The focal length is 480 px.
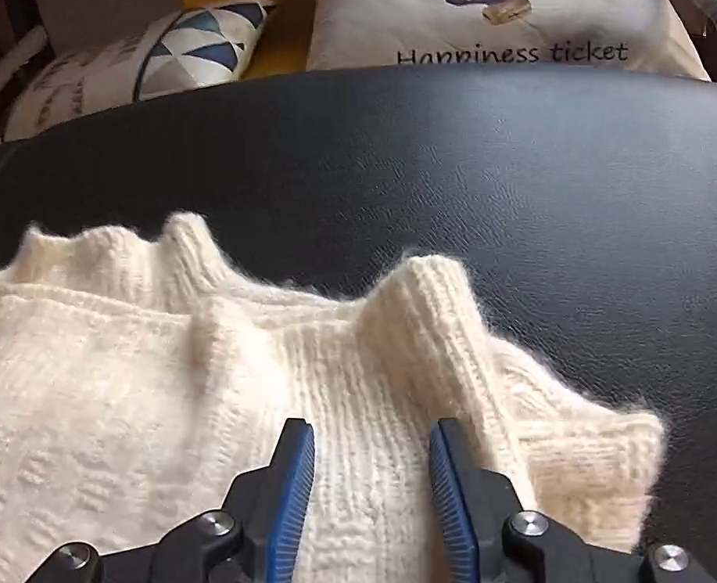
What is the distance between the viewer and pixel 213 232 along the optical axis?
235 mm

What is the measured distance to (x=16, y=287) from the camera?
8.21 inches

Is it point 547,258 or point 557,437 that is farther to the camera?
point 547,258

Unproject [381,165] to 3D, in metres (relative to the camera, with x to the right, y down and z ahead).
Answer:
(0.012, -0.063, 0.237)

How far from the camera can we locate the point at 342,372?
0.152 meters

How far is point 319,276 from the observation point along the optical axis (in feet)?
0.669

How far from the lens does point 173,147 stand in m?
0.291

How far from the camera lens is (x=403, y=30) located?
0.516 metres

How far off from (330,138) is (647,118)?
0.182m

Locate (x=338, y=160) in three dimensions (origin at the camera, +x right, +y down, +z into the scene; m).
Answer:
(-0.011, -0.069, 0.246)

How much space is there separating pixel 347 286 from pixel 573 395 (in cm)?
10.0

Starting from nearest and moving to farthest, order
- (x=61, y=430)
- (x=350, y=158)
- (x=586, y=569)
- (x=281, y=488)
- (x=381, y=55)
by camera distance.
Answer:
(x=586, y=569), (x=281, y=488), (x=61, y=430), (x=350, y=158), (x=381, y=55)

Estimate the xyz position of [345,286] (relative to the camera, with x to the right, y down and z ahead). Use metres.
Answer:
(-0.005, -0.002, 0.198)

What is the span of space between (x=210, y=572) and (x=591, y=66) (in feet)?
1.065

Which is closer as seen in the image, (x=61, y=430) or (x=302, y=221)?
(x=61, y=430)

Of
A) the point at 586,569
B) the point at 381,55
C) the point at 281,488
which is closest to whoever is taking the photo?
the point at 586,569

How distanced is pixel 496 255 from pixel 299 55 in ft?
2.013

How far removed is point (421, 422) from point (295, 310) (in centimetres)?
7.1

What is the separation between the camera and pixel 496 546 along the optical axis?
0.073 m

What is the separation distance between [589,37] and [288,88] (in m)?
0.391

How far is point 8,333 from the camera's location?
0.190 metres

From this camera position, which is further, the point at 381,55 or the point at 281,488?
the point at 381,55

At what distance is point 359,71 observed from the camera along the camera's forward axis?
0.974 ft
